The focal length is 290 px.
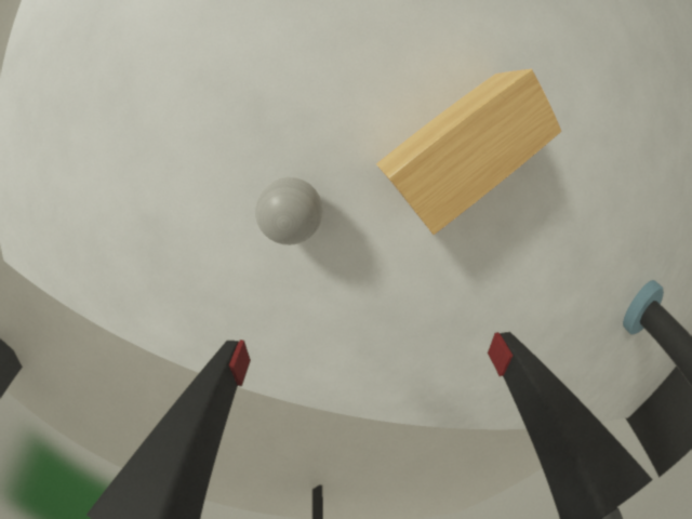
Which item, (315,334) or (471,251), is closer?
(471,251)

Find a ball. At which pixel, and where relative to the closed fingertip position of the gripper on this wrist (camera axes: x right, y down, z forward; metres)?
(289,211), offset (-0.040, -0.063, 0.028)

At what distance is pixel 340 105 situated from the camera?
0.500 feet

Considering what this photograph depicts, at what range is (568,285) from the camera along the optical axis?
9.06 inches

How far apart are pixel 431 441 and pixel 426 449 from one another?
0.425ft

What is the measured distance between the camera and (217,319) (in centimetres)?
22.4

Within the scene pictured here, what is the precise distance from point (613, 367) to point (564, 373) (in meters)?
0.183

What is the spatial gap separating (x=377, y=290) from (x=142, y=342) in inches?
9.67

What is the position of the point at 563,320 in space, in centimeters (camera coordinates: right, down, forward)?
(24.8, 7.0, 25.4)

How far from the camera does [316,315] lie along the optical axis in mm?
225

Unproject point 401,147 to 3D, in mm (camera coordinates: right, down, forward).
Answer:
(33, -66, 158)

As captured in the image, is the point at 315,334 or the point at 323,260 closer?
the point at 323,260

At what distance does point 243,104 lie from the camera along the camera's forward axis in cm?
14.8

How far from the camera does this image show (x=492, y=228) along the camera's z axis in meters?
0.196

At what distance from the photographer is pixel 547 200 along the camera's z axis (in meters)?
0.186

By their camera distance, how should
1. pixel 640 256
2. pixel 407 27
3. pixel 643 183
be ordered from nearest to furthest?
pixel 407 27 < pixel 643 183 < pixel 640 256

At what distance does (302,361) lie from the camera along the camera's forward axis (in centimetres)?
25.1

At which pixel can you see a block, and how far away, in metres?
(471, 147), 0.128 metres

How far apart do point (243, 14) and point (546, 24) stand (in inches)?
8.15
